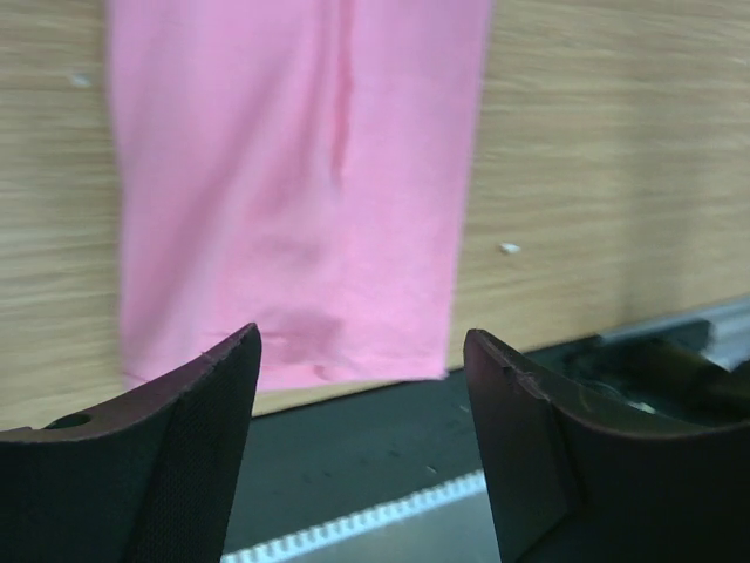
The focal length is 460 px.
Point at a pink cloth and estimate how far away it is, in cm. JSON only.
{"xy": [295, 134], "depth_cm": 28.0}
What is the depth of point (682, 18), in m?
0.38
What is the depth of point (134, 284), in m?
0.27
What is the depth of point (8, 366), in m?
0.25
